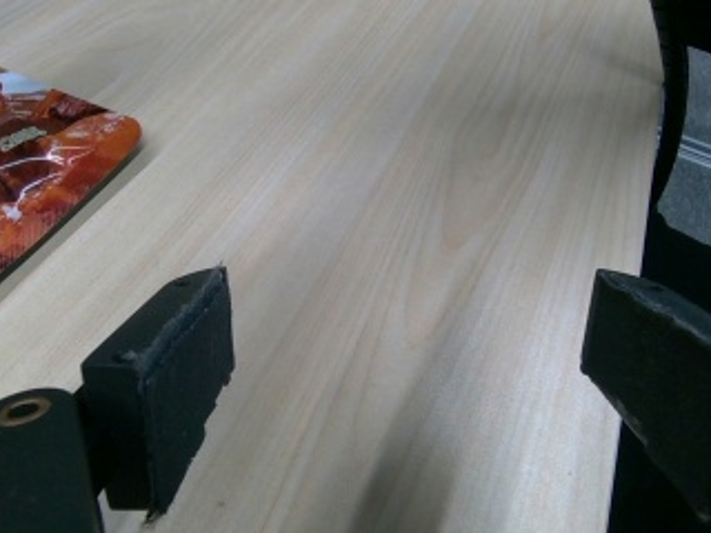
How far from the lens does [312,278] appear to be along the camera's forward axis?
0.534ft

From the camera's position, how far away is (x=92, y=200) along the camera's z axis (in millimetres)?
171

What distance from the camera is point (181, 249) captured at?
0.538 ft

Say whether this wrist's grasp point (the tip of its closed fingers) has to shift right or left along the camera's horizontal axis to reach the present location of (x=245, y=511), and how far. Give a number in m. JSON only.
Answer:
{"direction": "left", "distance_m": 0.041}

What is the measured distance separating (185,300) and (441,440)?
8.8 centimetres

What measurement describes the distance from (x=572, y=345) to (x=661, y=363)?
0.087 m

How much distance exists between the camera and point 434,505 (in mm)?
129

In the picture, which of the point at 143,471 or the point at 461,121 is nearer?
the point at 143,471

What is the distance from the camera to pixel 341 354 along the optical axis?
149 mm

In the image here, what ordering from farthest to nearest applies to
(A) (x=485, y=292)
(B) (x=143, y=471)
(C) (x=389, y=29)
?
(C) (x=389, y=29) > (A) (x=485, y=292) > (B) (x=143, y=471)

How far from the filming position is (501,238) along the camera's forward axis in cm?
17.9

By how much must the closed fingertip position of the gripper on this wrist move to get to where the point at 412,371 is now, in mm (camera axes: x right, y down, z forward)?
(5, 26, 36)

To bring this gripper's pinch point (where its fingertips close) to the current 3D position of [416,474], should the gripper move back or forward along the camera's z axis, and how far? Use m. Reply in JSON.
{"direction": "forward", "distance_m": 0.020}

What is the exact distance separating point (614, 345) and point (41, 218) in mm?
170

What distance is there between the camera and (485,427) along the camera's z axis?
0.141m

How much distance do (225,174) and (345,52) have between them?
95mm

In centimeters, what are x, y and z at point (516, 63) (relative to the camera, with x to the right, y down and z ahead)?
(8.1, -10.3, 24.0)

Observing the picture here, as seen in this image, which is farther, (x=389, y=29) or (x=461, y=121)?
(x=389, y=29)

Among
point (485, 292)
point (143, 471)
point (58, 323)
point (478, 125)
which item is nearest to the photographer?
point (143, 471)

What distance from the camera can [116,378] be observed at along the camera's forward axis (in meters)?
0.066

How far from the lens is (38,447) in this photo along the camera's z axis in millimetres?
59

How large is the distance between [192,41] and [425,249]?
0.152 m

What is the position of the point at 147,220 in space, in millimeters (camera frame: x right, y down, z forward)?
(-73, -16, 169)

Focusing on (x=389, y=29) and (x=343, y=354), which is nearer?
(x=343, y=354)

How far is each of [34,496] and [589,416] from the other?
0.471 feet

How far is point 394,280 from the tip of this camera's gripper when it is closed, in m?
0.053

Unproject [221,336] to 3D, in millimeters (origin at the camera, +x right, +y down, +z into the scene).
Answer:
(-26, 13, 93)
